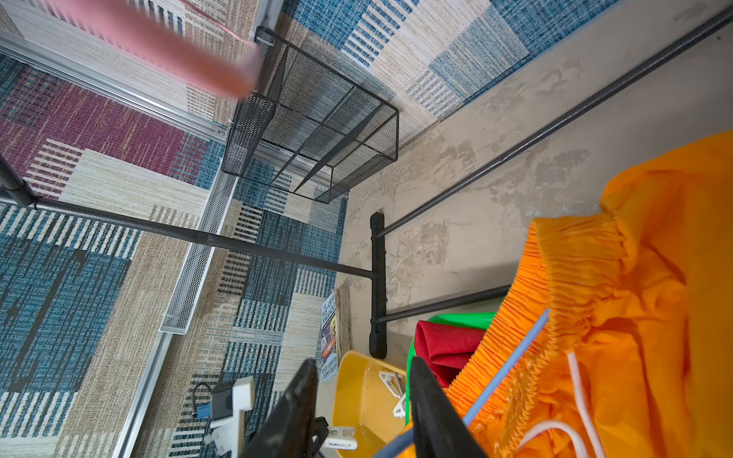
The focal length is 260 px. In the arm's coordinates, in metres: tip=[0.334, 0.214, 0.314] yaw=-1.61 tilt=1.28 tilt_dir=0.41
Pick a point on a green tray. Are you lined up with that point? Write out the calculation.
Green tray: pixel (462, 320)
Going straight down, the gripper lands at: (571, 391)
Offset right in the image ≈ -0.109 m
Offset up in the image ≈ 0.075 m
Image right, in the arm's axes = (cos(yaw), sin(yaw)) = (cos(-1.61), sin(-1.61)) = (-0.039, -0.999)
Image up, in the arm's axes = (-sin(yaw), cos(yaw)) = (0.999, -0.039)
Move = offset right × image right + offset up × image up = -0.109 × (-0.039, -0.999) + 0.075 × (0.999, -0.039) = (0.079, 0.106) m
New position = tip + move = (0.334, 0.214) + (0.079, 0.106) = (0.413, 0.320) m
Length of the move = √(0.079² + 0.106²) = 0.132 m
Lined up (within 0.02 m)? 0.132 ≥ 0.02, so no
